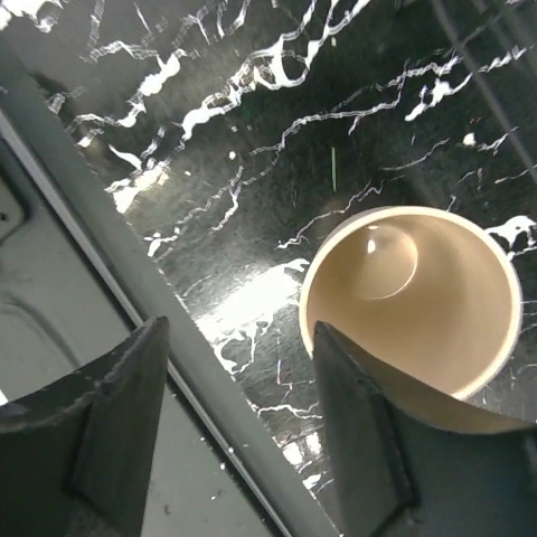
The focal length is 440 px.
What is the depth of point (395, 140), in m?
0.25
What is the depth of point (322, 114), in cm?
25.1
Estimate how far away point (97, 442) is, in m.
0.08
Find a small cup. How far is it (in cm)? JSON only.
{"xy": [413, 282], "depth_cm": 25.7}
